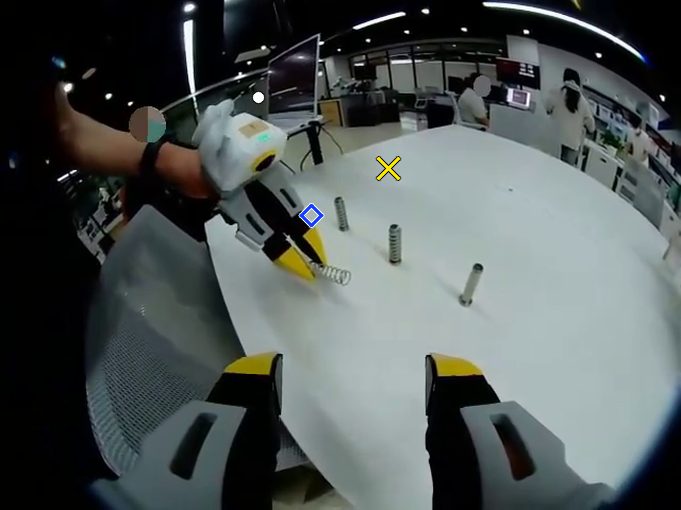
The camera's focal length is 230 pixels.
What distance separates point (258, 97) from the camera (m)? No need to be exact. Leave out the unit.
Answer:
4.36
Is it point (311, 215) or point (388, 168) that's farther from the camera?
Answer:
point (388, 168)
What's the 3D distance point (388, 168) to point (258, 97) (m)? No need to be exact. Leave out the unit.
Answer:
6.02
